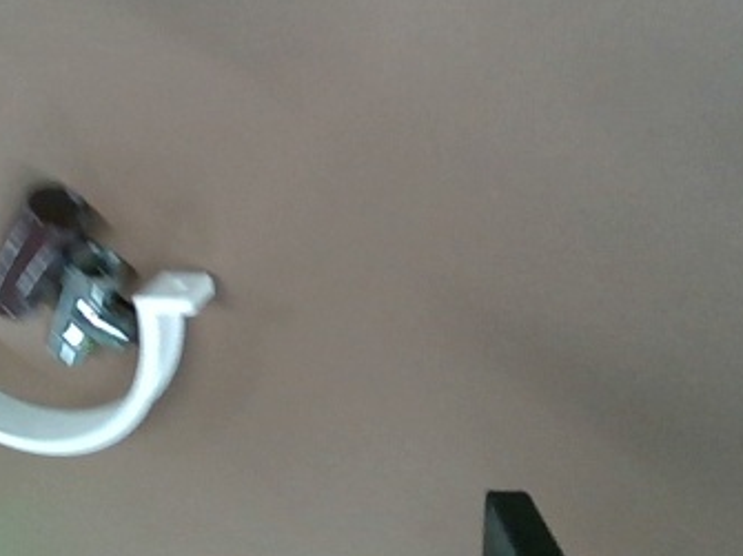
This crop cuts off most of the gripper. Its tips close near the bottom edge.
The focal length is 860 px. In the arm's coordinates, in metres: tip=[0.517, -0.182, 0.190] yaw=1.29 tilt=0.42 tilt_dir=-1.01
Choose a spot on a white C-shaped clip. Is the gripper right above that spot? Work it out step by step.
White C-shaped clip: pixel (43, 430)
Where the gripper would land: (395, 187)
Error right in the image ≈ -0.172 m
Error up in the image ≈ -0.143 m
Image right, in the arm's axes = (cos(yaw), sin(yaw)) = (cos(1.29), sin(1.29)) = (0.277, 0.961)
Image up, in the arm's axes = (-sin(yaw), cos(yaw)) = (-0.961, 0.277)
Move = error right × image right + error up × image up = -0.172 × (0.277, 0.961) + (-0.143) × (-0.961, 0.277) = (0.090, -0.205) m
New position = tip + move = (0.517, -0.182) + (0.090, -0.205) = (0.607, -0.387) m
Length of the move = √(0.090² + (-0.205)²) = 0.224 m
Lined up (within 0.02 m)? 0.224 ≥ 0.02, so no
